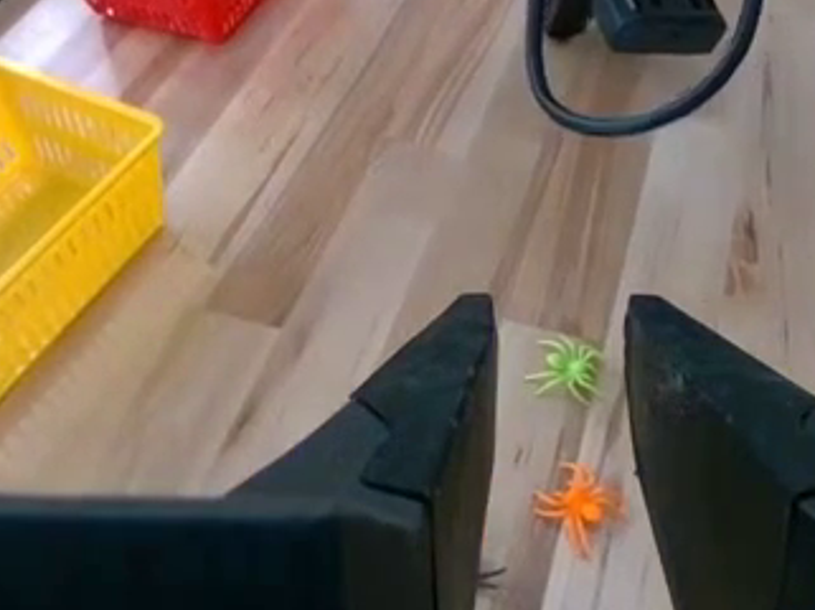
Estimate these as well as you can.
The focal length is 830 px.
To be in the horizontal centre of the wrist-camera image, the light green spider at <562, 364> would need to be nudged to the left.
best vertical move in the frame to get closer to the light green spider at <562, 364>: down
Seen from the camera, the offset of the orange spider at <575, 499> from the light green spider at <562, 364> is 0.1 inches right, 1.6 inches down and 1.4 inches back.
